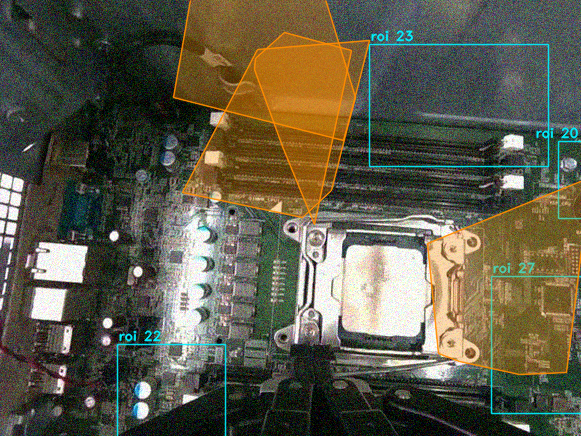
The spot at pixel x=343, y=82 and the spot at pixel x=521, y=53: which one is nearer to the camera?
spot at pixel x=521, y=53

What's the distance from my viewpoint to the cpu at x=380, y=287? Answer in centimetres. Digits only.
18.0

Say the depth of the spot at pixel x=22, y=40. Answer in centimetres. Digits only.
11.4

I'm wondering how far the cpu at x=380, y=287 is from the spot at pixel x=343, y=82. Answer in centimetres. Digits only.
10.2

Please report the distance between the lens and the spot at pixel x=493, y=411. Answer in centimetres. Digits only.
17.2

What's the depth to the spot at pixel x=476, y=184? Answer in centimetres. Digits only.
19.0

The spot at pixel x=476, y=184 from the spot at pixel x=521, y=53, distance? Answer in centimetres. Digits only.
7.1

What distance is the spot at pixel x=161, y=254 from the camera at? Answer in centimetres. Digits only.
19.0

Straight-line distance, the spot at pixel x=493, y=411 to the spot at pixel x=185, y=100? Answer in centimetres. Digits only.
22.4

